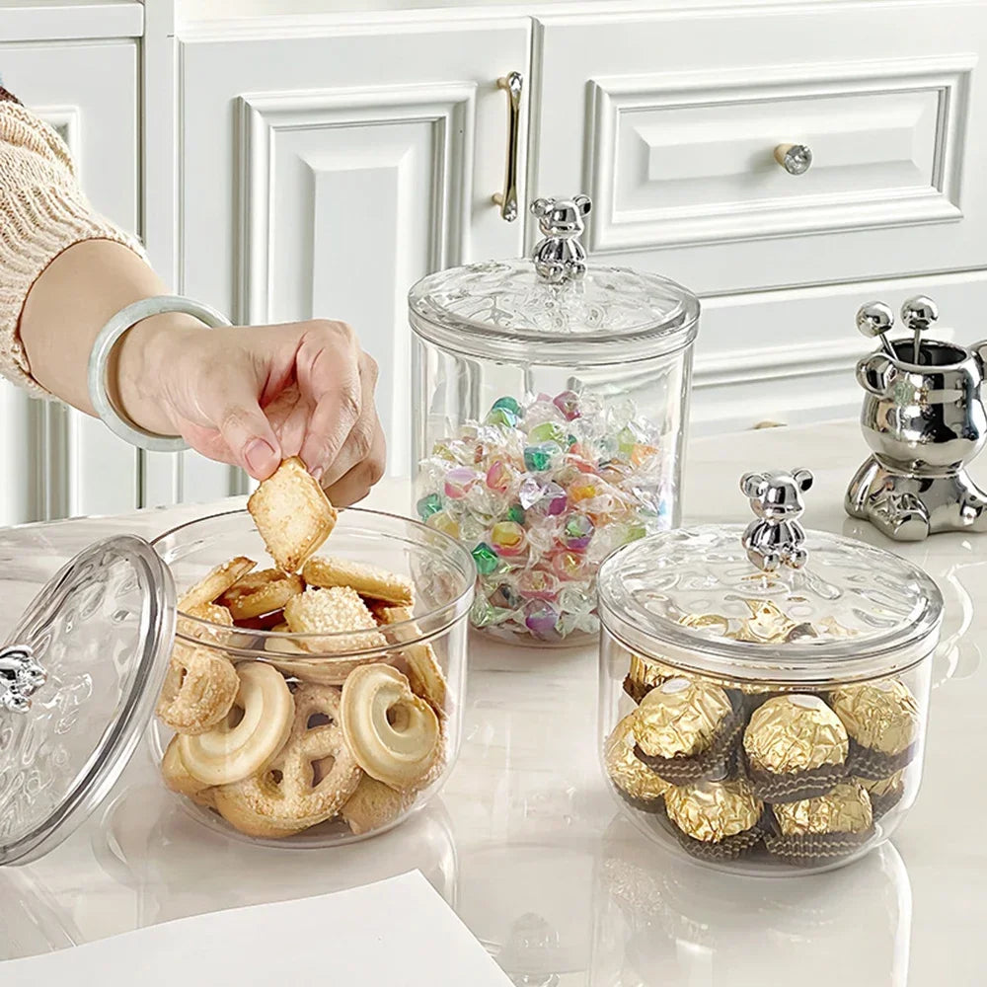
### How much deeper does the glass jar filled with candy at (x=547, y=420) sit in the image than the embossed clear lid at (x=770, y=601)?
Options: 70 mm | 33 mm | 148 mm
148 mm

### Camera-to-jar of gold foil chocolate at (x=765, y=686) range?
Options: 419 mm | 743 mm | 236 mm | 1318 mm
743 mm

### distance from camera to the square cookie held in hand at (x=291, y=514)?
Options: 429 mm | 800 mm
800 mm

